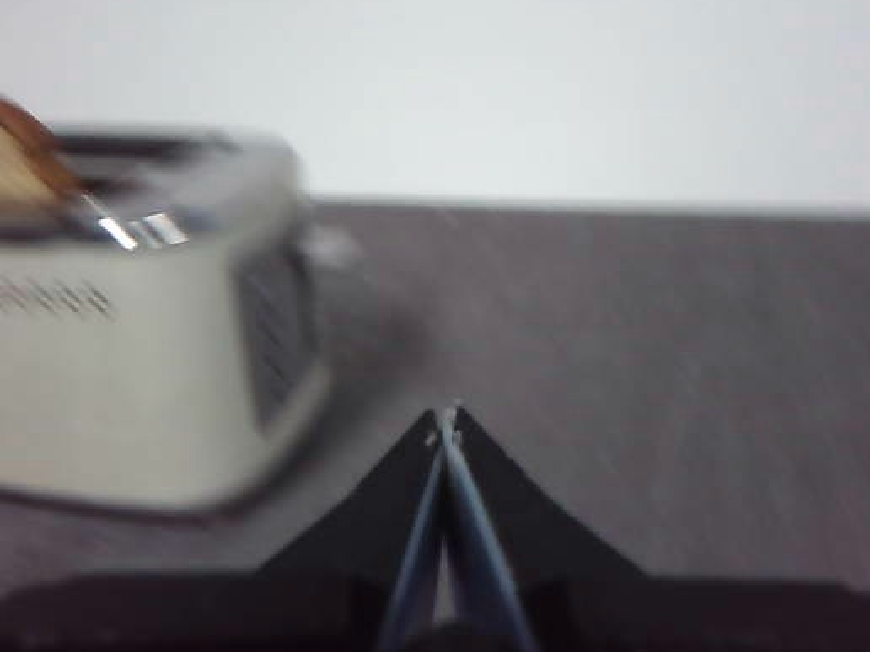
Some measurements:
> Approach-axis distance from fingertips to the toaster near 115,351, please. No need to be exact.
21 cm forward.
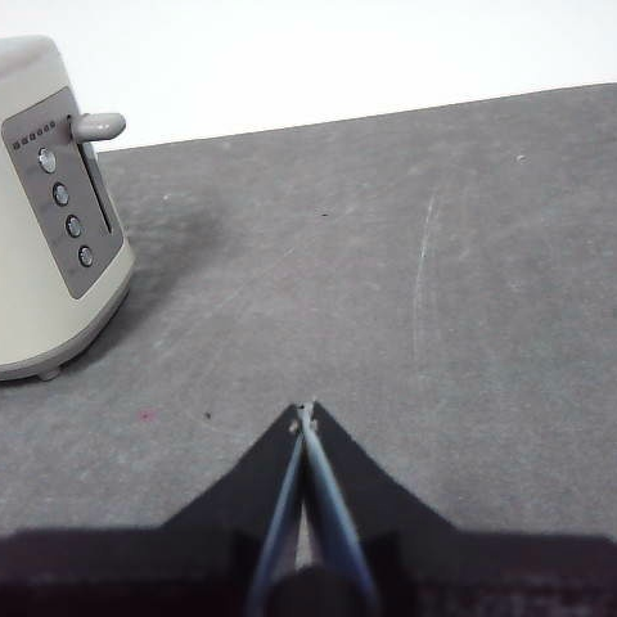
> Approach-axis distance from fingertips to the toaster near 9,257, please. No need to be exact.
20 cm forward.
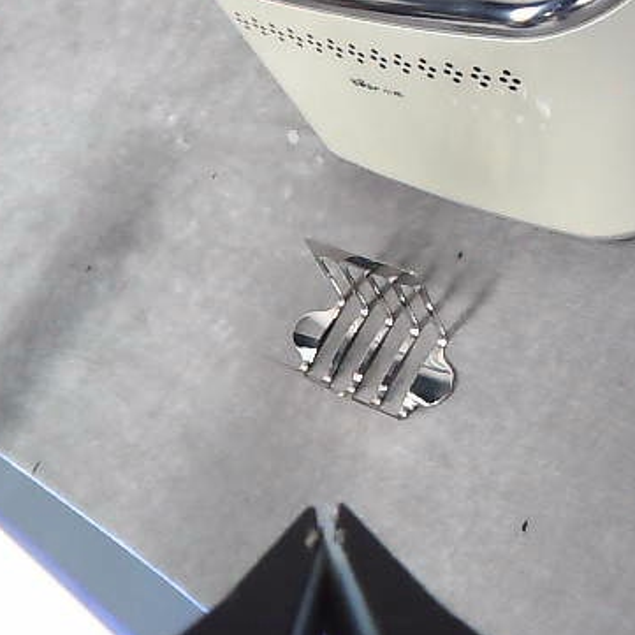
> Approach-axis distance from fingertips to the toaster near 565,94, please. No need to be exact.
23 cm forward.
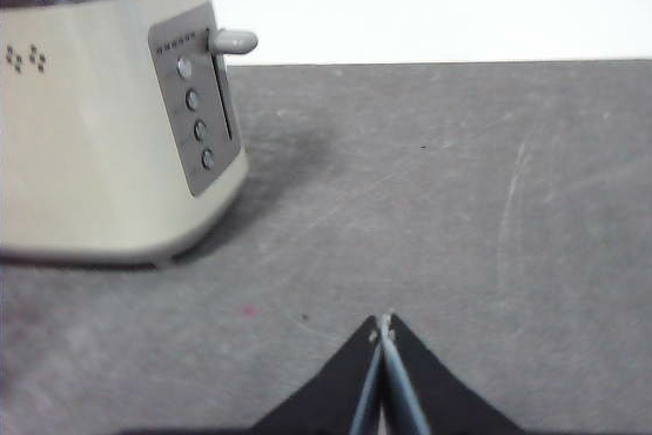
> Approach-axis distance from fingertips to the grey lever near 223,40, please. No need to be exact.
27 cm forward.
